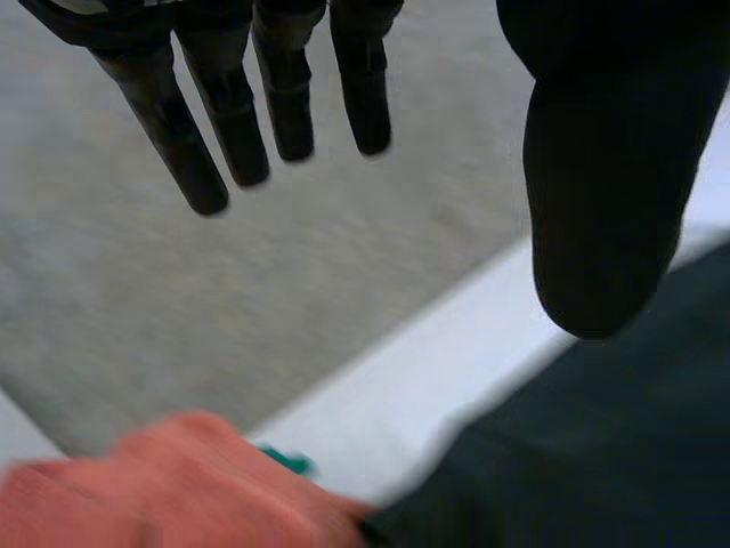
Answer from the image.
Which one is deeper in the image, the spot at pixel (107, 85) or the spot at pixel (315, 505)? I'd go with the spot at pixel (107, 85).
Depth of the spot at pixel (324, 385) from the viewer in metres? 0.642 meters or so.
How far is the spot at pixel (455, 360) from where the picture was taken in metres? About 0.527 meters.
